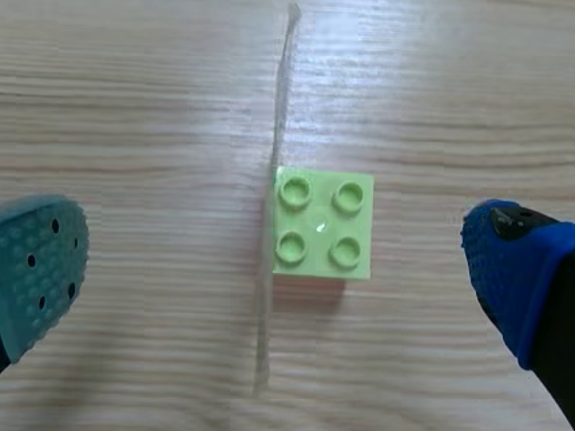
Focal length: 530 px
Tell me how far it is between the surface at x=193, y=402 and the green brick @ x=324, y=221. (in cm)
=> 8.0
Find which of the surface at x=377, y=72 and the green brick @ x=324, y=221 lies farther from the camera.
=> surface at x=377, y=72
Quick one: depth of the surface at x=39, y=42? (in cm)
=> 20.0
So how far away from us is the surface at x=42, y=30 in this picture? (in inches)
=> 7.9
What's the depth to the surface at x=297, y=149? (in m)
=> 0.202
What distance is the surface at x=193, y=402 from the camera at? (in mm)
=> 183
